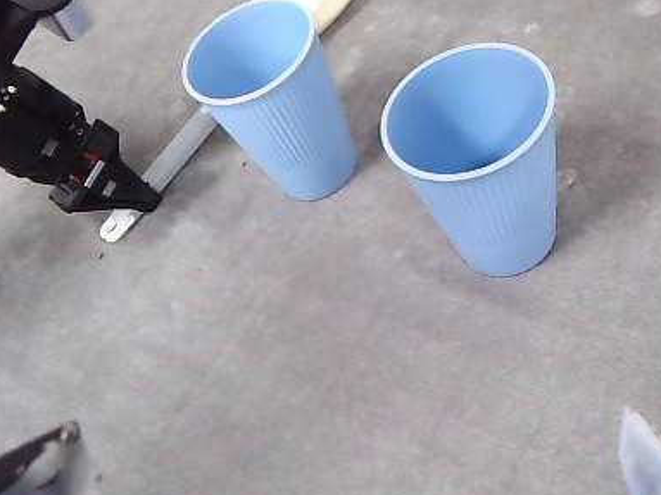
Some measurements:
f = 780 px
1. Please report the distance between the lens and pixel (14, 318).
approx. 56.1 cm
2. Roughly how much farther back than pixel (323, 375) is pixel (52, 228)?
approx. 16.1 cm
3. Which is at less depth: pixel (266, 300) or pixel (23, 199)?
pixel (266, 300)
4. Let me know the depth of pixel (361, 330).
approx. 44.6 cm
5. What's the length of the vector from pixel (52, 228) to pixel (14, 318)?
approx. 7.7 cm
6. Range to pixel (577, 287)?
approx. 40.9 cm
